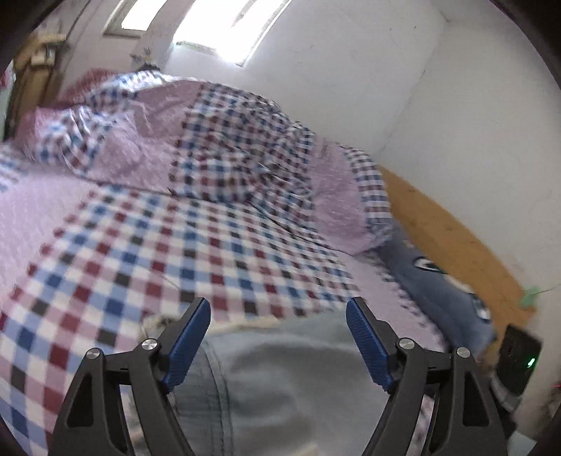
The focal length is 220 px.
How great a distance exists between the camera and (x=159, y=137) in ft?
1.73

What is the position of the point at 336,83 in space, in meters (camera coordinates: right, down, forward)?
(0.375, -1.009, 1.049)

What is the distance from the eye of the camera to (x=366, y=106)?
3.895ft

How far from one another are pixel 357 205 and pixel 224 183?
20.72 inches

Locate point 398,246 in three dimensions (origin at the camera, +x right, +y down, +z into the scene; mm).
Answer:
(581, 15, 911)

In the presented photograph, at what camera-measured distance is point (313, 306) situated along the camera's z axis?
0.41 metres

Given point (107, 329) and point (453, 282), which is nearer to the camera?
point (107, 329)

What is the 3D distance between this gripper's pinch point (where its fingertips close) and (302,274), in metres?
0.36

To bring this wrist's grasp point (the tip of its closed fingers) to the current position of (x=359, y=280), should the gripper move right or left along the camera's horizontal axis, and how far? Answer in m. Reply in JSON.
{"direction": "right", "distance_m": 0.254}

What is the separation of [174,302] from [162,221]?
199mm

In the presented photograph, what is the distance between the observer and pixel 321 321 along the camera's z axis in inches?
11.60

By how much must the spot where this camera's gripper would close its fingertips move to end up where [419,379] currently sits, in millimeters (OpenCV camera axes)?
(48, 10, -81)

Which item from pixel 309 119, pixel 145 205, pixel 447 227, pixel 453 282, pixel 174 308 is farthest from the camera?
pixel 309 119

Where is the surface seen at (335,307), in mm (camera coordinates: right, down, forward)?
(129, 140, 445)

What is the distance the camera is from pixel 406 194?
1.15m

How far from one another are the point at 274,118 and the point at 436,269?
0.94 metres

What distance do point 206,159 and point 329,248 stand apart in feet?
1.58

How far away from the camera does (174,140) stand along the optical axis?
21.41 inches

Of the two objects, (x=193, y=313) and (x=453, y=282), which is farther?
(x=453, y=282)

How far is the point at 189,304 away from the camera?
0.27 metres

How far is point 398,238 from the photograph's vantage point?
0.95 metres

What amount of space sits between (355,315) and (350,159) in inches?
37.15

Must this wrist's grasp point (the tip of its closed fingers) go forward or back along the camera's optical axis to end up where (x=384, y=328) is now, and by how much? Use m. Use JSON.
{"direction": "back", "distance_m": 0.048}

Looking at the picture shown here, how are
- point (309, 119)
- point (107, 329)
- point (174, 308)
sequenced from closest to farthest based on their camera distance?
point (107, 329) → point (174, 308) → point (309, 119)

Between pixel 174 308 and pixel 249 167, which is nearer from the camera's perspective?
pixel 174 308

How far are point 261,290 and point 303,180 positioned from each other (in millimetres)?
612

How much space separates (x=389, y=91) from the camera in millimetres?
1132
